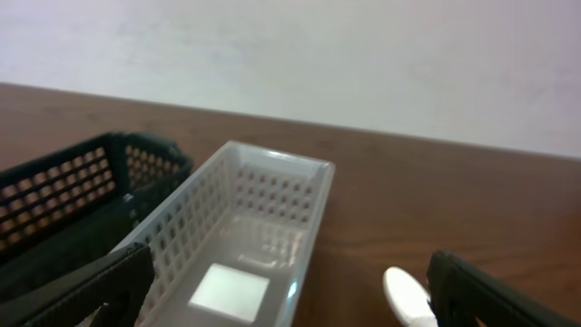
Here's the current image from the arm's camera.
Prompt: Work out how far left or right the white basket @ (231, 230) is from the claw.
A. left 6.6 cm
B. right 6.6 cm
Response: A. left 6.6 cm

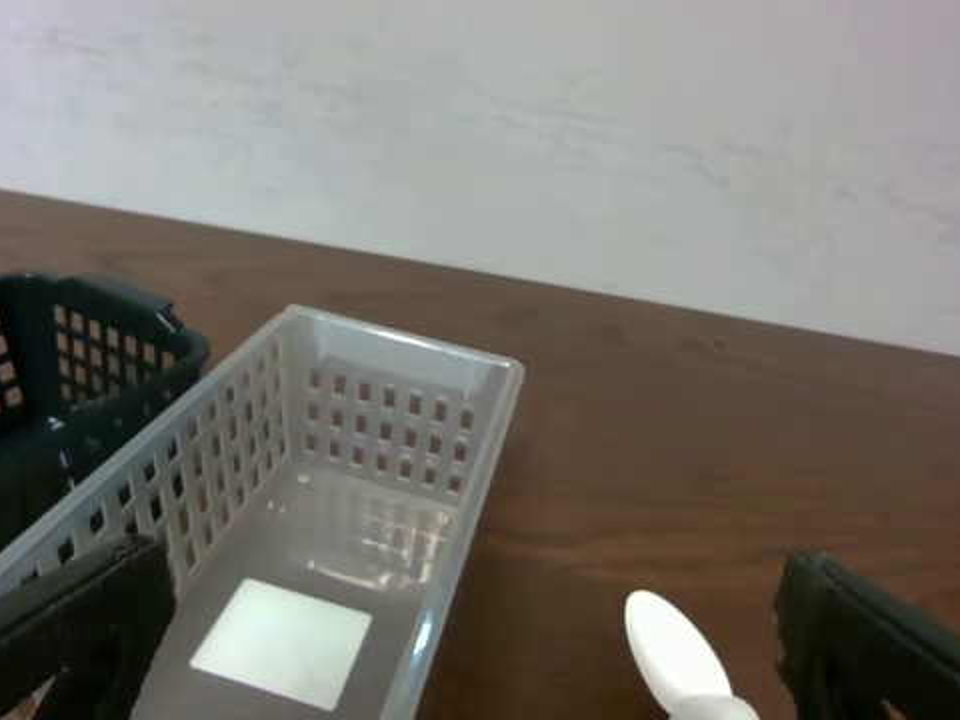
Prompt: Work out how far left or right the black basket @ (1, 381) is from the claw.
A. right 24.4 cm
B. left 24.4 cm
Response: B. left 24.4 cm

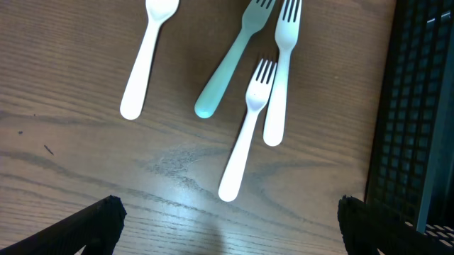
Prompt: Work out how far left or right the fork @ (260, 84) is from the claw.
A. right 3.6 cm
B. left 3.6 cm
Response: A. right 3.6 cm

